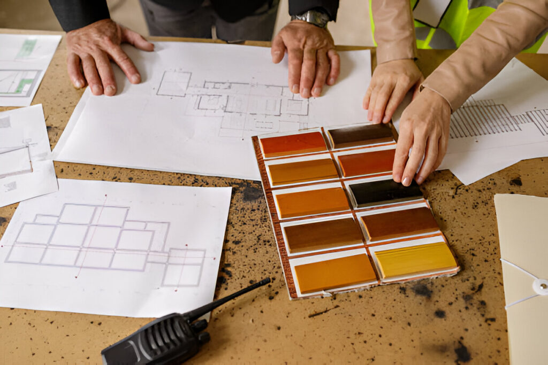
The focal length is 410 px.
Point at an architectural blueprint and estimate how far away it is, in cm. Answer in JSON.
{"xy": [205, 110], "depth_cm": 56.0}
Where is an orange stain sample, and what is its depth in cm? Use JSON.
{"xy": [334, 273], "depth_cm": 41.5}
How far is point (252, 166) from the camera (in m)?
0.502
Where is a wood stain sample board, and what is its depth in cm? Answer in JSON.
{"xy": [346, 211], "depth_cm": 46.1}
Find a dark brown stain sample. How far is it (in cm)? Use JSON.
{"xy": [322, 234], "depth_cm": 43.9}
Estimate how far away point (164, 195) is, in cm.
47.4
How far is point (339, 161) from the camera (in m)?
0.496
